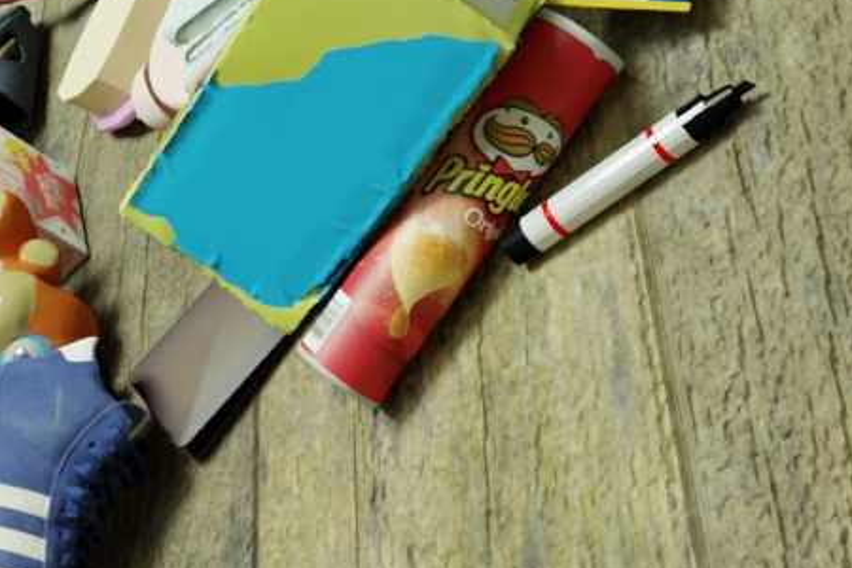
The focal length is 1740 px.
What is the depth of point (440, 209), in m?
0.857
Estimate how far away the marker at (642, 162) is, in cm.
83.6
